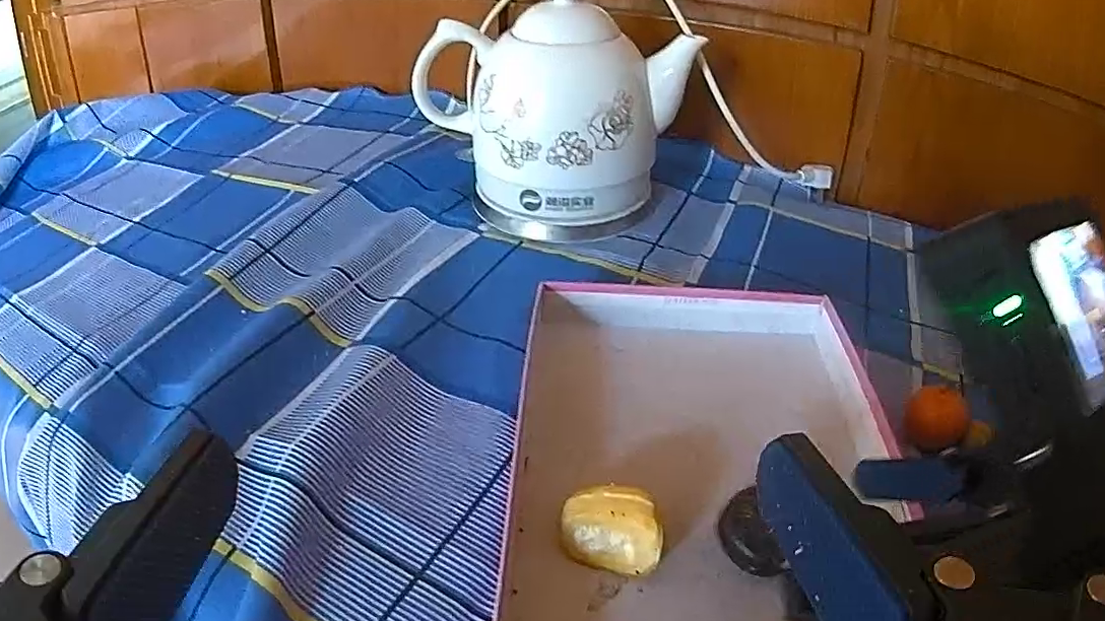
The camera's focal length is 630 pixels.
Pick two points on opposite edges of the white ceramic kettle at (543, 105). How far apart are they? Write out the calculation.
Physical size ≈ 19.1 cm
Edges: (488, 216), (594, 4)
Size in the image = √((594 − 488)² + (216 − 4)²) = 237 px
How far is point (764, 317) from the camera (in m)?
0.37
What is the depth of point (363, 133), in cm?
70.1
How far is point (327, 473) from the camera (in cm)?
28.2
